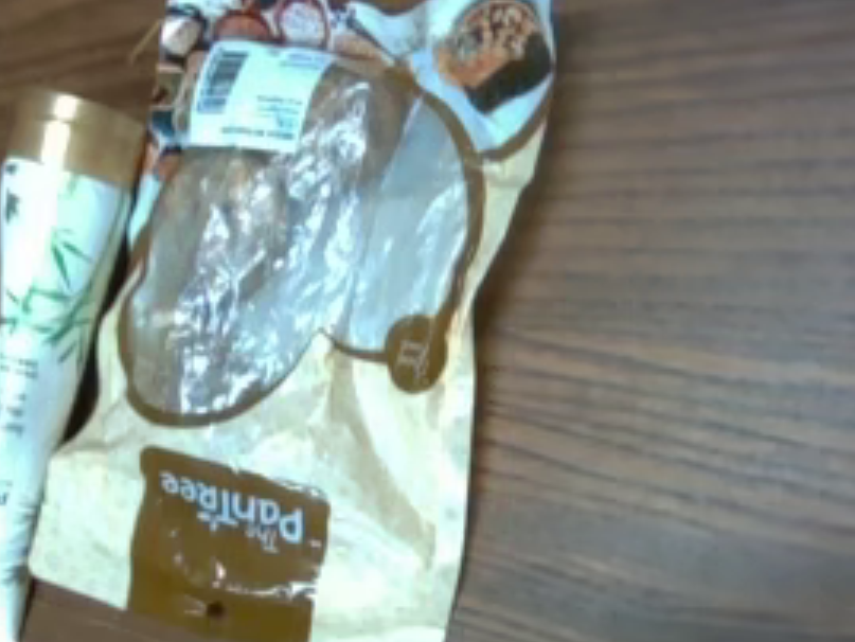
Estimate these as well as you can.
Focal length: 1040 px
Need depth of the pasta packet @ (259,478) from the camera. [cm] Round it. About 34 centimeters
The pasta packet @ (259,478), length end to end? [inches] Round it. About 9 inches
